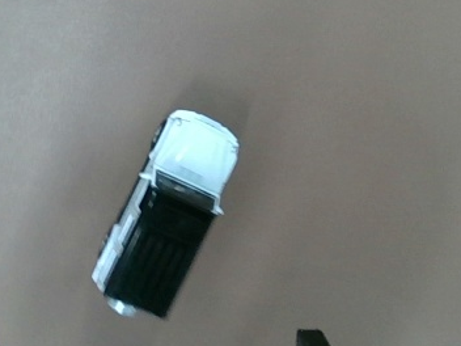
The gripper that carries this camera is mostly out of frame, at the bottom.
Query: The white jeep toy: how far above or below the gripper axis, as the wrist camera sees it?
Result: 0.4in up.
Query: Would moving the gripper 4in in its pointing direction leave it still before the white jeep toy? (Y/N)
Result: Y.
